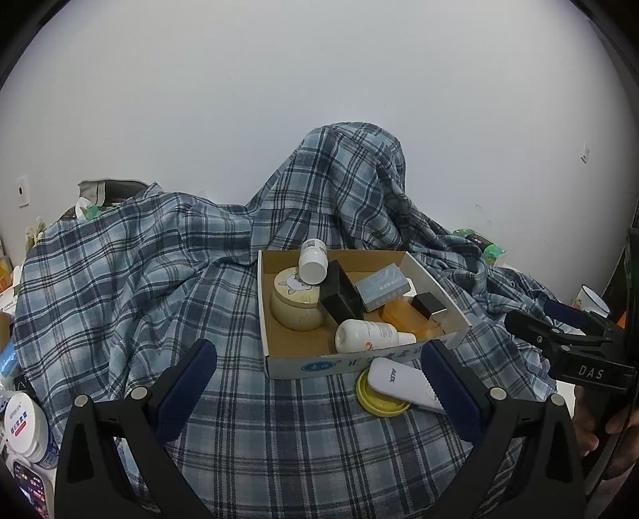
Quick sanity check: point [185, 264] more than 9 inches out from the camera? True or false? True
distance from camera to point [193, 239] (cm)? About 33.1 centimetres from the camera.
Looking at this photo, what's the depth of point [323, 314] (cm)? About 26.5 centimetres.
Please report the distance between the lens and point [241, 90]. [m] Depth: 0.354 metres.
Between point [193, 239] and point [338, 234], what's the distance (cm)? That's roughly 22.5 centimetres.
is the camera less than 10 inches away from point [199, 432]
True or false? True
